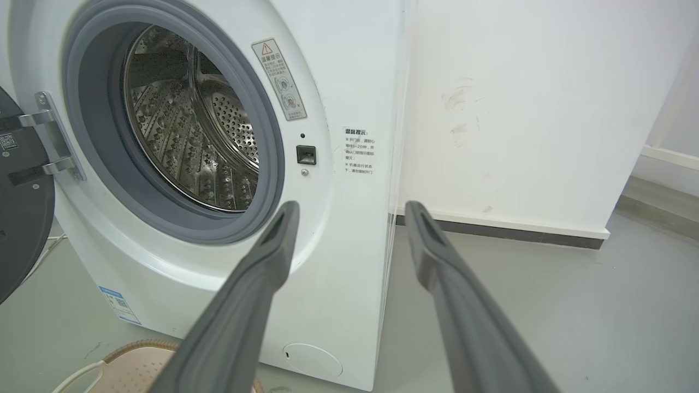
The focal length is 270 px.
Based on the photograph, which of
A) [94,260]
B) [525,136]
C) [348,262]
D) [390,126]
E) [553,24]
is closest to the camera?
[390,126]

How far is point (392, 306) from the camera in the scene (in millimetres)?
705

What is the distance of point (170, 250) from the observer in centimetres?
46.7

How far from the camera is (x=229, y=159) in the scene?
782 millimetres

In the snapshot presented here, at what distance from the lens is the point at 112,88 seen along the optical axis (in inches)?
16.35

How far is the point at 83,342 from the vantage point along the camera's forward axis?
1.967 ft

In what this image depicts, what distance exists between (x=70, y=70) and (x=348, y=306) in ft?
1.633

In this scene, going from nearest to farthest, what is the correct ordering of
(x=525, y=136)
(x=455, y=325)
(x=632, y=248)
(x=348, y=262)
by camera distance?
(x=455, y=325) < (x=348, y=262) < (x=525, y=136) < (x=632, y=248)

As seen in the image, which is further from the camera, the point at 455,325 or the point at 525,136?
the point at 525,136

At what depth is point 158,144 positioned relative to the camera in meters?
0.626

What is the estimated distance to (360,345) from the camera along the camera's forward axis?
0.436 meters

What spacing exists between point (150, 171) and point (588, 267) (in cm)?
119.2

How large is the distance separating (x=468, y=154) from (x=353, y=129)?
0.691 metres

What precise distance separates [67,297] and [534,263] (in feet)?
4.525

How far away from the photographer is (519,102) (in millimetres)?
745

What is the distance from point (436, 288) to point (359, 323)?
368mm

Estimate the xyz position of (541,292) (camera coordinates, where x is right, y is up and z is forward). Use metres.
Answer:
(0.543, -0.278, 0.736)

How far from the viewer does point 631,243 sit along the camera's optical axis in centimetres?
89.9

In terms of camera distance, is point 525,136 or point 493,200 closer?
point 525,136

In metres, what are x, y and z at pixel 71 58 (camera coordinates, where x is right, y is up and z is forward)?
(-0.357, 0.175, 0.328)

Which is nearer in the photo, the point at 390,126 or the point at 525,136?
the point at 390,126

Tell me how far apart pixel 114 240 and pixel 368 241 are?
46.3 cm

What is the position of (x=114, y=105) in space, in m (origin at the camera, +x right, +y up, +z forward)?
(-0.382, 0.145, 0.430)
